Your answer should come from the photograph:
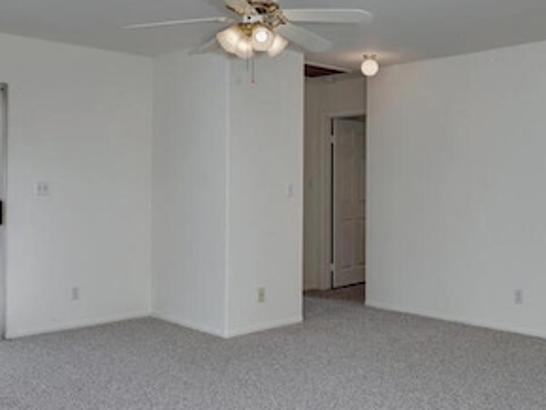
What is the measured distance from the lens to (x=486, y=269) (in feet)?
18.5

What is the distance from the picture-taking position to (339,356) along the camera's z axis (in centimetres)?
482

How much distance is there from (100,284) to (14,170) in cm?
124

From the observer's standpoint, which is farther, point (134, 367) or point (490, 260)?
point (490, 260)

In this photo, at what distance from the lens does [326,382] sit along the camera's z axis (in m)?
4.19

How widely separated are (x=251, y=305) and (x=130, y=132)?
1904mm

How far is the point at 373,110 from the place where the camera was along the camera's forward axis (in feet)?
21.4

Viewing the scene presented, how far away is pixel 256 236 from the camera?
5.63m

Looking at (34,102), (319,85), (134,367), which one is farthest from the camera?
(319,85)

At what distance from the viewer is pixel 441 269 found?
19.7 feet

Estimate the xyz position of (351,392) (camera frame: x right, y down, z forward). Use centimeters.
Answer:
(47, 111, 400)

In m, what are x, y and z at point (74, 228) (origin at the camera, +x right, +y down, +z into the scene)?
(-1.66, 0.19, 5.81)

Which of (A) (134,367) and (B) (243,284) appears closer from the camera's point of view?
(A) (134,367)

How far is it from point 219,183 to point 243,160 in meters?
0.27

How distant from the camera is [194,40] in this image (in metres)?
5.28

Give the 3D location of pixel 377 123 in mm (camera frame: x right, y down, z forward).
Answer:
(1034, -807, 6491)

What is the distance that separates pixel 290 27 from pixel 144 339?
116 inches

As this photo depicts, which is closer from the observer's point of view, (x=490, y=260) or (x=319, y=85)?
(x=490, y=260)

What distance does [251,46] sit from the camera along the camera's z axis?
3.44 m

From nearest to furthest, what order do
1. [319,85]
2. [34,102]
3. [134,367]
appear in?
[134,367], [34,102], [319,85]

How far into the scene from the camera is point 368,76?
20.6ft

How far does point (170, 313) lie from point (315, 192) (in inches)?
100

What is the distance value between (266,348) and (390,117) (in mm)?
2612
